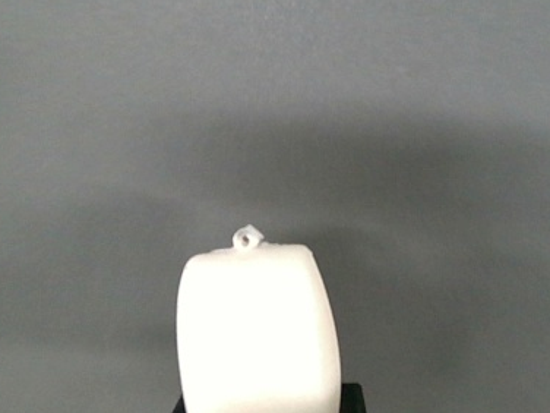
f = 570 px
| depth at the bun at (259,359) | 12.4 centimeters |
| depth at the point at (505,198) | 19.6 centimeters |
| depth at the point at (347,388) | 15.1 centimeters |
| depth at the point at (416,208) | 19.9 centimeters |
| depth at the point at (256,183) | 20.0 centimeters |
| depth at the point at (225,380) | 12.3 centimeters |
